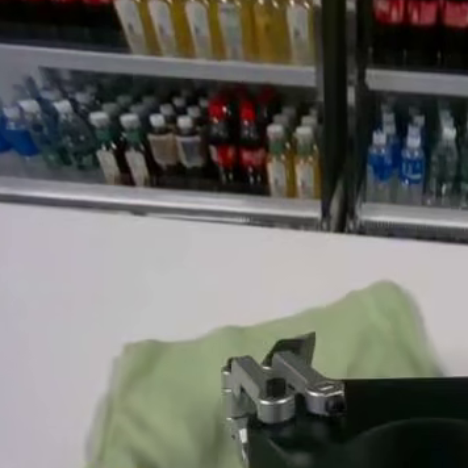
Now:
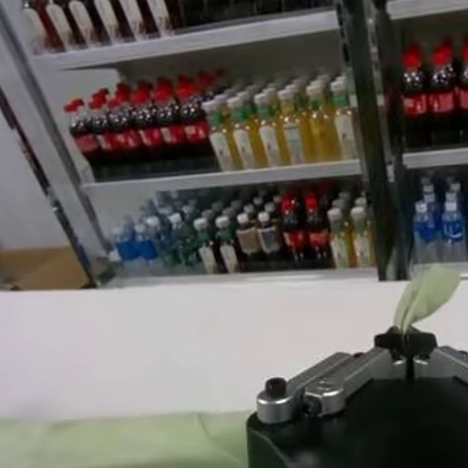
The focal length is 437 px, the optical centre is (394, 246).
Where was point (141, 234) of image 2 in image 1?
[13, 121]
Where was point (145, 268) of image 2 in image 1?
[19, 166]
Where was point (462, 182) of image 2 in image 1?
[427, 115]
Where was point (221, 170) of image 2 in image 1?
[130, 52]
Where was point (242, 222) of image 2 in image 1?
[156, 125]
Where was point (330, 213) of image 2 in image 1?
[270, 130]
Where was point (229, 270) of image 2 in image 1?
[136, 182]
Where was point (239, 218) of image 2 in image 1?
[153, 120]
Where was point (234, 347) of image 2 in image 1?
[122, 322]
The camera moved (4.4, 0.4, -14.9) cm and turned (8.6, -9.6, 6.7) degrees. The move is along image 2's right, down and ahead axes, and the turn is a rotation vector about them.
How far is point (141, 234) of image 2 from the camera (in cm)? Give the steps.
In image 1: (13, 121)
Lens distortion: small
Corrected for the turn = (13, 121) rotated by (-8.6, 9.6, -6.7) degrees = (126, 235)
Parallax in x = 126 - 141 = -15 px
Pixels from centre = 126 - 394 = -268 px
Depth = (focal length * move right - pixels from centre * move ahead) / parallax = (437 * 4.4 - (-268) * (-14.9)) / (-15) = (1922.8 - 3993.2) / (-15) = -2070.4 / (-15) = 138.0 cm
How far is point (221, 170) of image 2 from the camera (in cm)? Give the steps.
In image 1: (130, 52)
Lens distortion: small
Corrected for the turn = (130, 52) rotated by (-8.6, 9.6, -6.7) degrees = (217, 162)
Parallax in y = 162 - 170 = -8 px, too small to triangulate
Depth by eye ~ 123.9 cm
